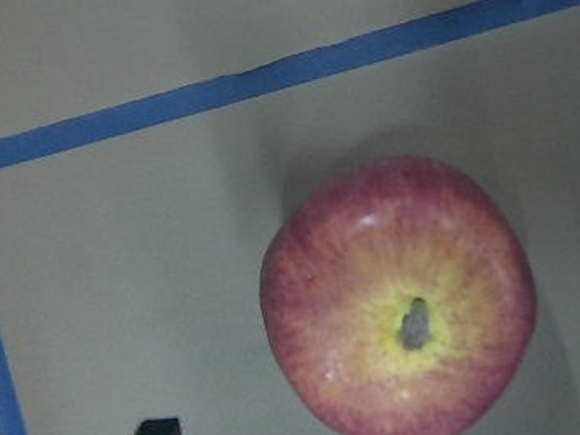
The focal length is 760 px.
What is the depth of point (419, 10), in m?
0.241
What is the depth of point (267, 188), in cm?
24.8
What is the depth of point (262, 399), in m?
0.251
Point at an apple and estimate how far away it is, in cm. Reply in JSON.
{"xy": [397, 285], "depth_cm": 20.6}
